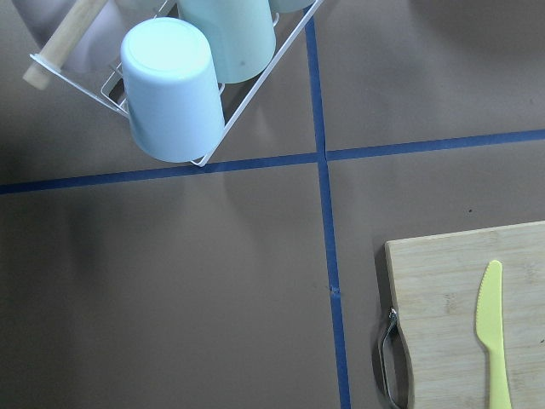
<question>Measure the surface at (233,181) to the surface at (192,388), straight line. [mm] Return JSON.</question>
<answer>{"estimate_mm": 205}</answer>
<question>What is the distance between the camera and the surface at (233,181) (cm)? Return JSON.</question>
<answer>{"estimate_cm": 39.2}</answer>
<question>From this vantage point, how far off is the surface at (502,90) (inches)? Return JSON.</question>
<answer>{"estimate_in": 14.9}</answer>
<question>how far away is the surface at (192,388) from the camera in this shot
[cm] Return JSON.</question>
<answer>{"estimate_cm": 38.1}</answer>
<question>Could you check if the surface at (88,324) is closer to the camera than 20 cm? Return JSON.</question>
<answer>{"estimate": false}</answer>
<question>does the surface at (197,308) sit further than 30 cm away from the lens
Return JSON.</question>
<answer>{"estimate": true}</answer>
